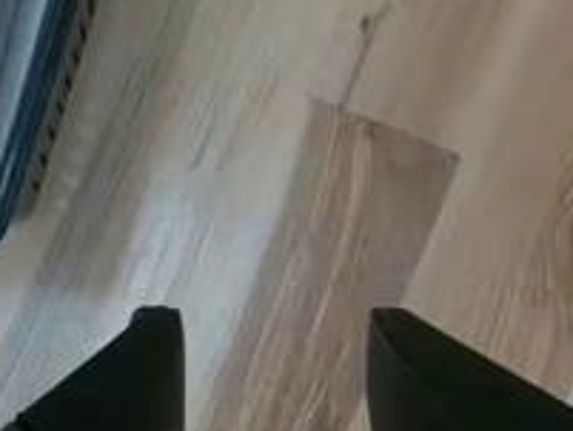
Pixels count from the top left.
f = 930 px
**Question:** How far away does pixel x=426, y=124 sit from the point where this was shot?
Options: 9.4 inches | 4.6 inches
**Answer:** 9.4 inches

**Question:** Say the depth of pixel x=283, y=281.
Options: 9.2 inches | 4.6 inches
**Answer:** 9.2 inches

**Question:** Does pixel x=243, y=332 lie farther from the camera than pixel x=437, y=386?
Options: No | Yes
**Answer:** Yes

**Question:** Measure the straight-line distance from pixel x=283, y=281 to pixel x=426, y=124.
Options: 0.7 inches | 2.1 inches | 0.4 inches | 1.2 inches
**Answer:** 2.1 inches

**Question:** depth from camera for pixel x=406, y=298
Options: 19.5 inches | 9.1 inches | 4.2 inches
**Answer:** 9.1 inches

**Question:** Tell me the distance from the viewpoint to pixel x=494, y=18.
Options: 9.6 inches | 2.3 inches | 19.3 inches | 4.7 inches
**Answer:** 9.6 inches

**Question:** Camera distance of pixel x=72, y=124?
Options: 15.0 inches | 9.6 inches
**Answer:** 9.6 inches

